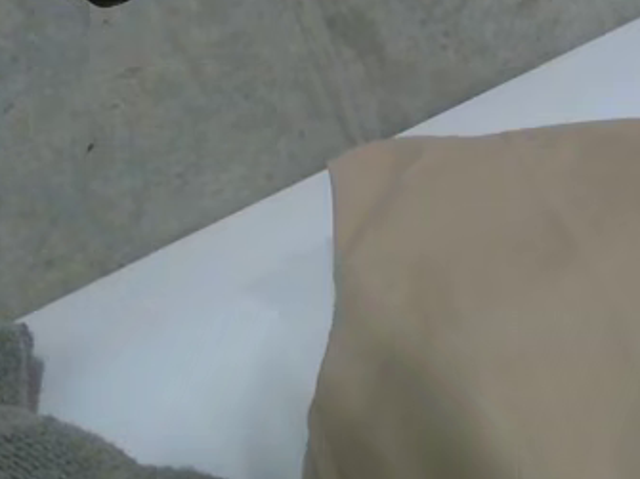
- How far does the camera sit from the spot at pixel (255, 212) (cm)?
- ~63.0 cm
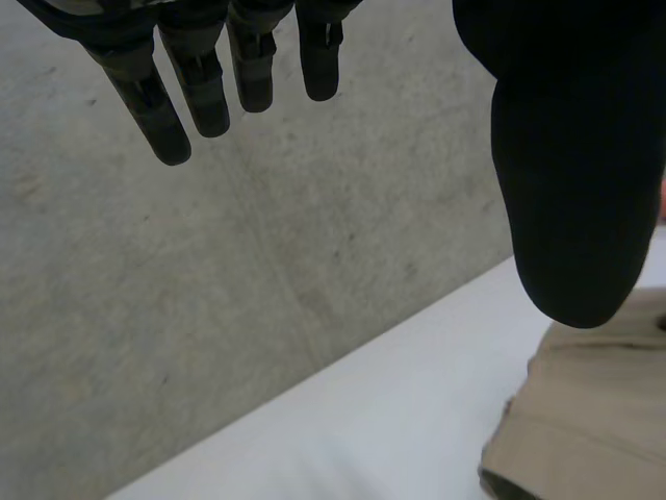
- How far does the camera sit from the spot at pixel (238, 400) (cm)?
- ~59.8 cm
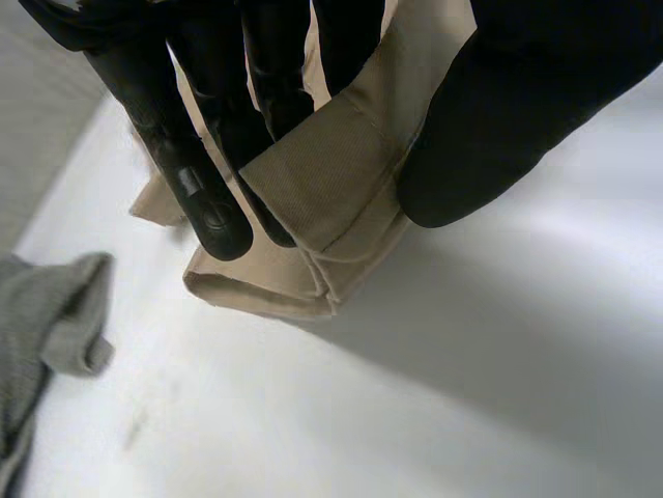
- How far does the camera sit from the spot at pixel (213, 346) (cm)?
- ~29.5 cm
